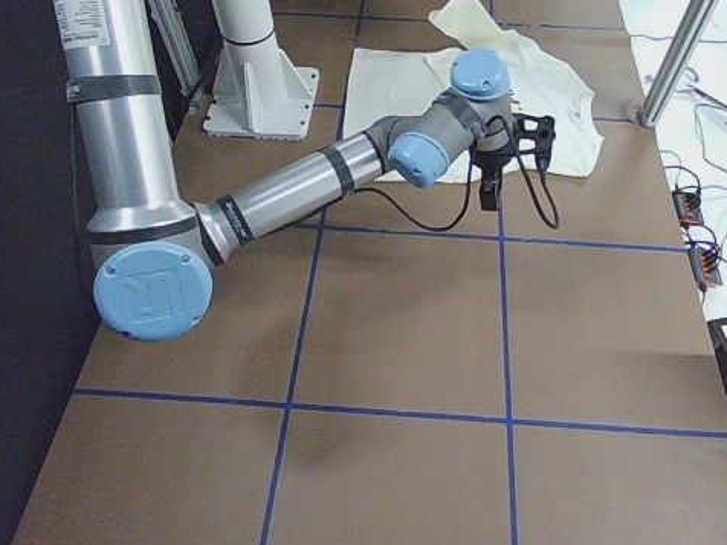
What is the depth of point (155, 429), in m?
0.99
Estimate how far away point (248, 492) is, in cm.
93.6
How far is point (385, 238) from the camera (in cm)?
122.9
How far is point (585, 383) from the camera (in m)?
1.04
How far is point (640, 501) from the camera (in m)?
0.93
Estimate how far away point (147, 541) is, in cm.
89.5
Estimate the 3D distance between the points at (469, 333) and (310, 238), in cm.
40.1
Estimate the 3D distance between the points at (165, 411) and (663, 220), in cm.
110.1
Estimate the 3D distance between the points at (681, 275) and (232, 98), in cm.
114.8
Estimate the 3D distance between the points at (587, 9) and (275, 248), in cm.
123.6
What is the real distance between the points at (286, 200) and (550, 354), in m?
0.60
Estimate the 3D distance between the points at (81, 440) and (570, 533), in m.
0.84
